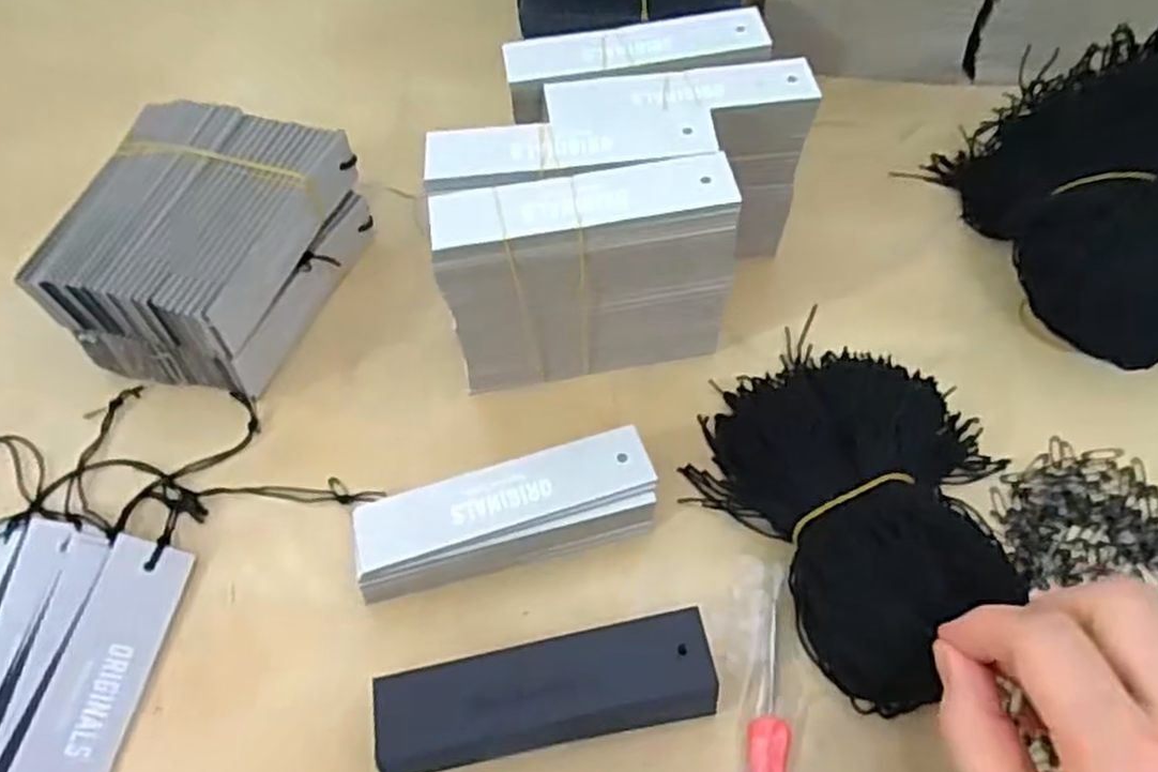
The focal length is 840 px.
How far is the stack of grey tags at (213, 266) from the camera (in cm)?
43.2
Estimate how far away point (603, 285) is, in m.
0.372
